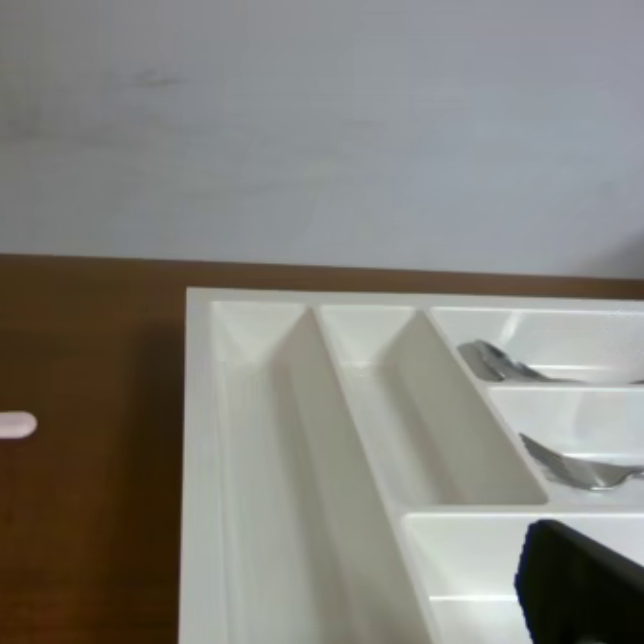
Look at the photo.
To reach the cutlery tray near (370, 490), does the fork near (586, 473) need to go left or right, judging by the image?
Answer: Left.
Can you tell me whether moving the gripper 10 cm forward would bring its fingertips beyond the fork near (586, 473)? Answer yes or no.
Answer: No.
